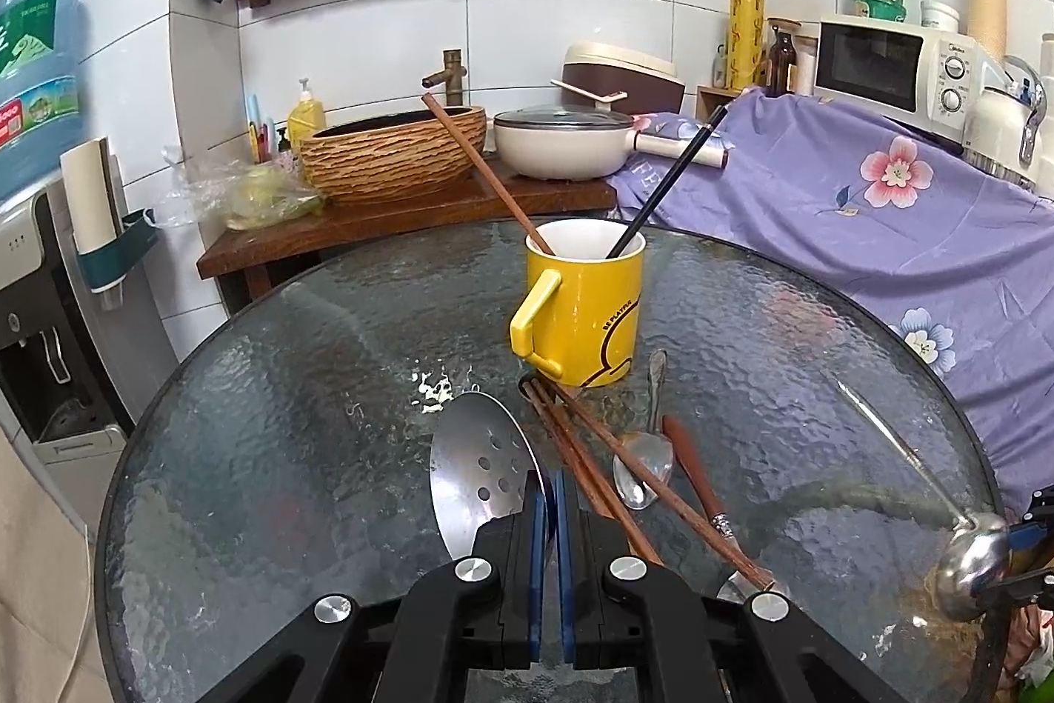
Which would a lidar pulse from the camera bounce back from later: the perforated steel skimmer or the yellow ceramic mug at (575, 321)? the yellow ceramic mug
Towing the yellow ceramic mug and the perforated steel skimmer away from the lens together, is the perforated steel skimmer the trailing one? yes
